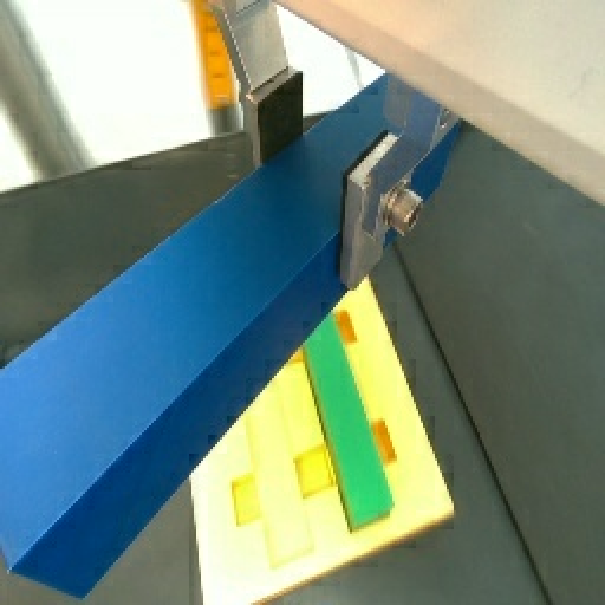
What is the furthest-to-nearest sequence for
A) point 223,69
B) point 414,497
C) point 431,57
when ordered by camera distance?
1. point 223,69
2. point 414,497
3. point 431,57

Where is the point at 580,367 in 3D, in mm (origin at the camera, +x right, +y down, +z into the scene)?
(271, 47, 348)

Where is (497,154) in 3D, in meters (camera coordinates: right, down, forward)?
(0.240, -0.132, 0.435)

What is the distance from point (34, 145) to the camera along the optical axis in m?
0.447

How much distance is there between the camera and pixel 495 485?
0.395 m

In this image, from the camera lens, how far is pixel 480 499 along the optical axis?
1.277 feet

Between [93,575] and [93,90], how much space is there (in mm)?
488

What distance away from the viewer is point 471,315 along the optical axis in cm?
43.3

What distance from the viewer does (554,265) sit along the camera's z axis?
376 millimetres

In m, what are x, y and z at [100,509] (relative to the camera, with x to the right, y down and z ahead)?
(-0.049, 0.039, 0.092)

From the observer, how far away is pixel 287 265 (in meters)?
0.123

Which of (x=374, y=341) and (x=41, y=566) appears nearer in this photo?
(x=41, y=566)

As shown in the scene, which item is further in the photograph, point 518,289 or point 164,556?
point 518,289

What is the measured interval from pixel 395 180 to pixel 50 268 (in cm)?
44.4

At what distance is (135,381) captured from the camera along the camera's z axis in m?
0.101

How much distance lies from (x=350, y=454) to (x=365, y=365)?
0.286 ft

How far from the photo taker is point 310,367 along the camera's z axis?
37.0 cm

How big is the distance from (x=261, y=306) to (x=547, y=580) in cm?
39.4

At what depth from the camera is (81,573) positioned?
0.097 metres

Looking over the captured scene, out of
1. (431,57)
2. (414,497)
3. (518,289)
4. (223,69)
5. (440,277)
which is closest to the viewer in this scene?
(431,57)

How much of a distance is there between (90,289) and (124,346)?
1.368ft

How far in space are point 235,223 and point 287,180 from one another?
0.087 ft

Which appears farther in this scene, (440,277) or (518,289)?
(440,277)
